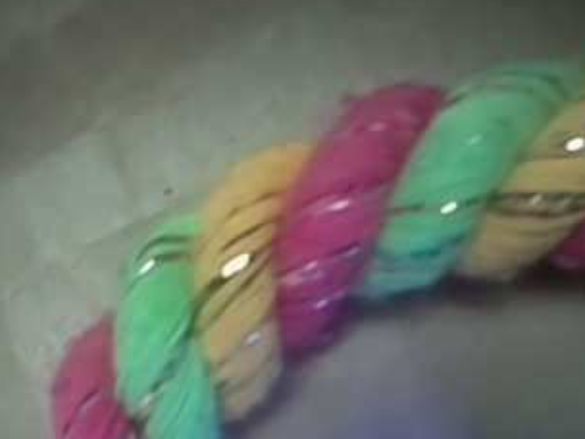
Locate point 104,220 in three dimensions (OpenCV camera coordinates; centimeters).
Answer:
(-2.2, 0.0, 7.3)

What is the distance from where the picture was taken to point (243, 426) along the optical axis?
6.7 centimetres

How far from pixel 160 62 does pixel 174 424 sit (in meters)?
0.04

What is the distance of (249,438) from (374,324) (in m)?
0.02

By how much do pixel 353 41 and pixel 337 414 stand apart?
0.04 metres

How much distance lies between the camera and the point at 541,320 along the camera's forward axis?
70 mm

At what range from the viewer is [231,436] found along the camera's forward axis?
0.07m

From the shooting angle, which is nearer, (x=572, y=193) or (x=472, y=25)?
(x=572, y=193)

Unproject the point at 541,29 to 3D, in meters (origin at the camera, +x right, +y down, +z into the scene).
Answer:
(0.028, -0.022, 0.078)

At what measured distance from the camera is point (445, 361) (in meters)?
0.07

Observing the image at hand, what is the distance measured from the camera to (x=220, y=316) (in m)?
0.06

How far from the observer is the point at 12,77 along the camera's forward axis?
0.08 metres

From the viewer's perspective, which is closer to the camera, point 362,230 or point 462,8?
point 362,230

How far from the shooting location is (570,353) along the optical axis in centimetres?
6.9

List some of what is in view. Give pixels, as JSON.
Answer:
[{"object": "multicolored rope", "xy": [260, 266]}]

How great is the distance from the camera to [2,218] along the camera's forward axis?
0.07 m
